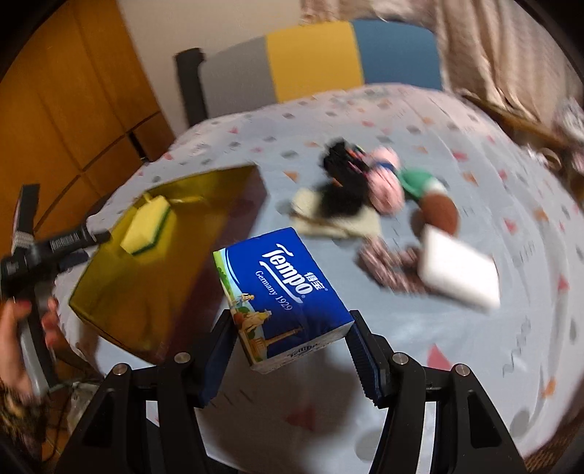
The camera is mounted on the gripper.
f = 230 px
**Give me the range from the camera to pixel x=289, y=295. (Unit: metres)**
0.105 m

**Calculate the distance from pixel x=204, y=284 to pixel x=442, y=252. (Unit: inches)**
8.5 in

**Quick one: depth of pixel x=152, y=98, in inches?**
39.9 in

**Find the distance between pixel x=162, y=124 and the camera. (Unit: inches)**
46.0 in

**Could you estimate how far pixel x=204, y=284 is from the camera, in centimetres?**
18.9 cm

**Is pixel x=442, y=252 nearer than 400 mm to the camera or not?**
yes

